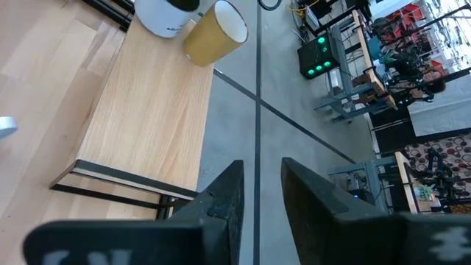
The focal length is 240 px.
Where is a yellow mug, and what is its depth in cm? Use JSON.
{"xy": [218, 35], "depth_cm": 45.3}
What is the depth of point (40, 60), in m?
0.451
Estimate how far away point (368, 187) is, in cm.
260.7
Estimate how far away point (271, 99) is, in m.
2.611
